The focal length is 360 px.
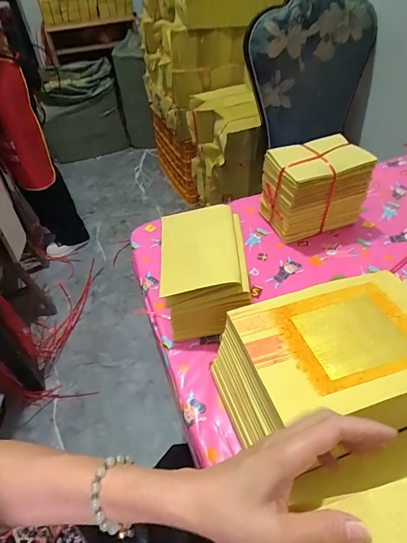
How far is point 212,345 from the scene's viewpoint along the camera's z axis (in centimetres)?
53.2

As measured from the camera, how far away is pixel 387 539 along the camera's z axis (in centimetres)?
22.2

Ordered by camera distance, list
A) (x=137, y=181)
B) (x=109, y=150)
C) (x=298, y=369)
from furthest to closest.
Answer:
(x=109, y=150)
(x=137, y=181)
(x=298, y=369)

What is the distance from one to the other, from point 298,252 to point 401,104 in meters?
1.509

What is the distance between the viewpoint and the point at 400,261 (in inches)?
25.16

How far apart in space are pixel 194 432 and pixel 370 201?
0.586m

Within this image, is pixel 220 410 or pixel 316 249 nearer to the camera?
pixel 220 410

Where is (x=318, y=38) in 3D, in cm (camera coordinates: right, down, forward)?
(35.5, -71.7, 110.9)

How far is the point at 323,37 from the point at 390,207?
0.698 m

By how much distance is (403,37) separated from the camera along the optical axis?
4.768ft

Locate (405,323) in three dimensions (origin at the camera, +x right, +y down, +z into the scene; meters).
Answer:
(0.230, 0.060, 0.410)

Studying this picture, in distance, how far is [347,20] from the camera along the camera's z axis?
3.565 ft

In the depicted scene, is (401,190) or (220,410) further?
(401,190)

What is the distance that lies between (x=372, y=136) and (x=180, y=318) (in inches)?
68.94

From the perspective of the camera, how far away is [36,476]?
29.1cm

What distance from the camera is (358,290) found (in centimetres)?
44.6

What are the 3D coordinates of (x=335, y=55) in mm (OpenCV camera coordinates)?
(423, -692, 1153)

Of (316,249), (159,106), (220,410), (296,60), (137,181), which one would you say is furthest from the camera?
(137,181)

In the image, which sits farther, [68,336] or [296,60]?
[68,336]

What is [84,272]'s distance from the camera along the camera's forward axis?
1.763 metres

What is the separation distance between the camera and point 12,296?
1515 mm

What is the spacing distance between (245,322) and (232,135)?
1122mm

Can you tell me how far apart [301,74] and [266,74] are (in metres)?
0.118
